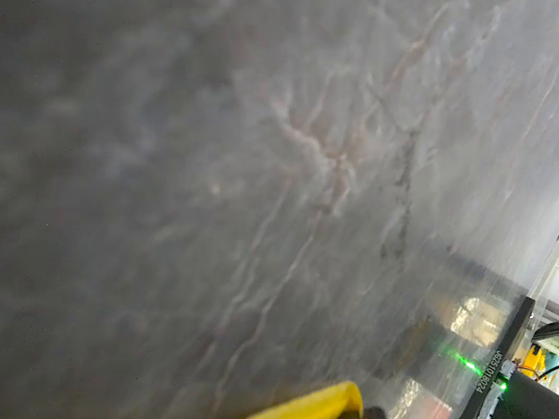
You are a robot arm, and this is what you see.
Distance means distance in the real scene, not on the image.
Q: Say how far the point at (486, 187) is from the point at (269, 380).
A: about 94 millimetres
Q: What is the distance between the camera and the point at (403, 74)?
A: about 60 millimetres
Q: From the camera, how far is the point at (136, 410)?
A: about 47 millimetres
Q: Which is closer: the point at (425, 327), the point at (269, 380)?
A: the point at (269, 380)
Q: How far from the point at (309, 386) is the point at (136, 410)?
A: about 37 millimetres
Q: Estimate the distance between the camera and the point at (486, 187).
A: about 110 millimetres
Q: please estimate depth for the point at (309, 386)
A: about 74 millimetres
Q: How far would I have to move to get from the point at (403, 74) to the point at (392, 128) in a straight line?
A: about 9 millimetres
